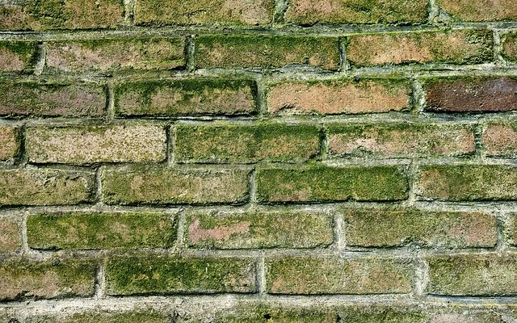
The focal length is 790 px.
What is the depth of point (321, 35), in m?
1.143
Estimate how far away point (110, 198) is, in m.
1.142
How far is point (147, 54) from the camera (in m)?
1.144
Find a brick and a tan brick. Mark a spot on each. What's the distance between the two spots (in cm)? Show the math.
Brick: at (419, 228), depth ~ 113.7 cm
Tan brick: at (338, 96), depth ~ 113.8 cm
Gap across the image ~ 22.5 cm
Depth gap = 113.8 - 113.7 = 0.1 cm
Straight-line distance = sqrt(gap across the image**2 + depth gap**2) = sqrt(22.5**2 + 0.1**2) = 22.5 cm
